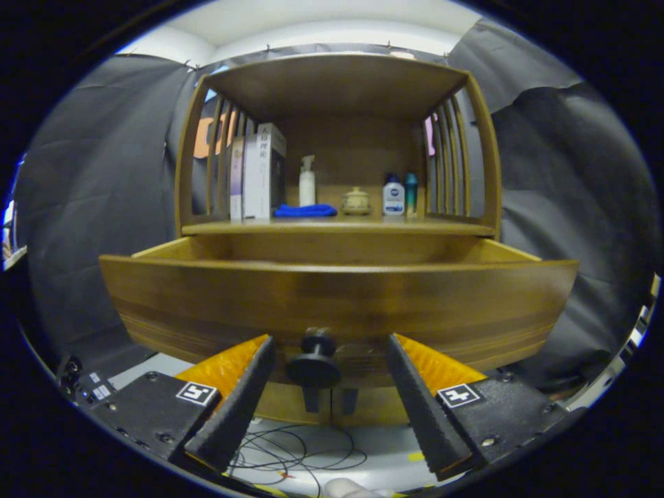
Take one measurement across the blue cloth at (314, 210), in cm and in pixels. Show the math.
True span ≈ 14.2 cm
Edges: (276, 210), (336, 210)
Span in pixels = 336 - 276 = 60 px
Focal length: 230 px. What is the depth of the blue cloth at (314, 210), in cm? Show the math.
Distance = focal length * true span / span in pixels = 230 * 14.2 / 60 = 54.4 cm
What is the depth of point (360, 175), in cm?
62.3
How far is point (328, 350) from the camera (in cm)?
15.5
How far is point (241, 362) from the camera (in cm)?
10.8
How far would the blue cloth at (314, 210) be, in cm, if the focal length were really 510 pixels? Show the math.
Distance = focal length * true span / span in pixels = 510 * 14.2 / 60 = 120.7 cm
